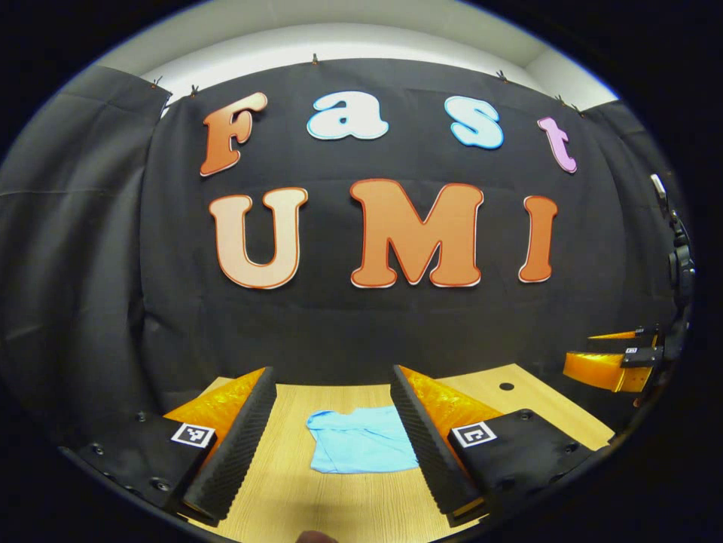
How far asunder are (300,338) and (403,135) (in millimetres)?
808

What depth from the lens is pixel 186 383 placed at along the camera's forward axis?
0.60 m

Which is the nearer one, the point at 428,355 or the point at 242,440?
the point at 242,440

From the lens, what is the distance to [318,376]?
72.2 cm

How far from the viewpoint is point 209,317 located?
69.3cm

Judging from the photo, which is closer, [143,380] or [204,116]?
[143,380]

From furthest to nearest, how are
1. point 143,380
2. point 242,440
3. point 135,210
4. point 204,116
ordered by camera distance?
point 204,116
point 135,210
point 143,380
point 242,440

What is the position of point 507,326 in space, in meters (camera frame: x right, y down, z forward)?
(0.516, 0.208, 0.709)

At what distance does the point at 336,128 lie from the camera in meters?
0.67

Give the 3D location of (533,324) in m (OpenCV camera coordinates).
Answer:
(0.652, 0.215, 0.714)

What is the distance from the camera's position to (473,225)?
65.6 centimetres

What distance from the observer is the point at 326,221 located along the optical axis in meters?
0.67

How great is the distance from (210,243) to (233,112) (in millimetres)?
659

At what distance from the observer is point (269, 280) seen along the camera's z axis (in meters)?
0.68

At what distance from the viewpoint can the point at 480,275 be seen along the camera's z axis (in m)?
0.67

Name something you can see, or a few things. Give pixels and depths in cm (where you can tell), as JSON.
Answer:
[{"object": "black cloth wall", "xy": [334, 323], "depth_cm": 69.4}, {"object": "wooden table", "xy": [327, 504]}, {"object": "light blue shirt", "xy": [361, 446], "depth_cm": 42.9}]

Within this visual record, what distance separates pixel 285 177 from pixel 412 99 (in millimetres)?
583

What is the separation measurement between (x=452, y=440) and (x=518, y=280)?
2.607ft
